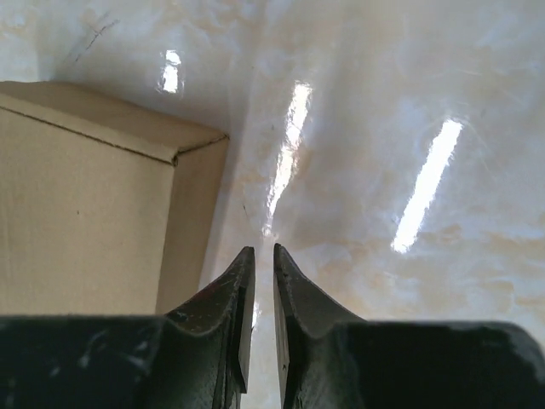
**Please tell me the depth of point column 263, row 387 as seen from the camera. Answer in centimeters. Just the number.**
21.5

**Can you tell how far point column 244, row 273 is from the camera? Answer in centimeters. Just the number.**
10.9

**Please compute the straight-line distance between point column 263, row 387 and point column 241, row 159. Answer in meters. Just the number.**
0.149

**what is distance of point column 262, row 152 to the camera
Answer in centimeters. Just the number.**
16.0

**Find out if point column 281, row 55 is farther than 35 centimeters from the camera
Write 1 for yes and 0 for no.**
0

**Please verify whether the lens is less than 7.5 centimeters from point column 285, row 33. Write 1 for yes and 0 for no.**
0

